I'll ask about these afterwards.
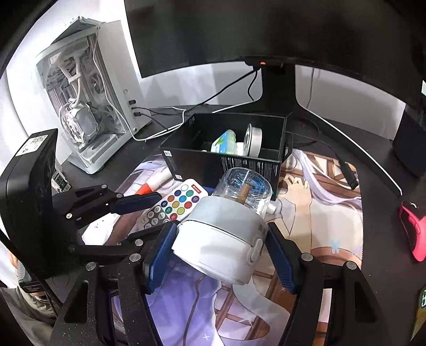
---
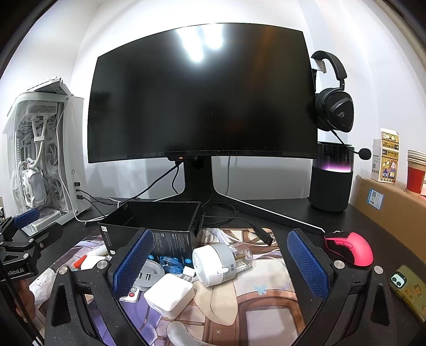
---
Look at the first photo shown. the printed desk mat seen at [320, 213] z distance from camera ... 19.8 cm
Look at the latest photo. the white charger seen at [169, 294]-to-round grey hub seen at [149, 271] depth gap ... 3.8 cm
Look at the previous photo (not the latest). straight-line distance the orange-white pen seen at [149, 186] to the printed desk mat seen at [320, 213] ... 27.3 cm
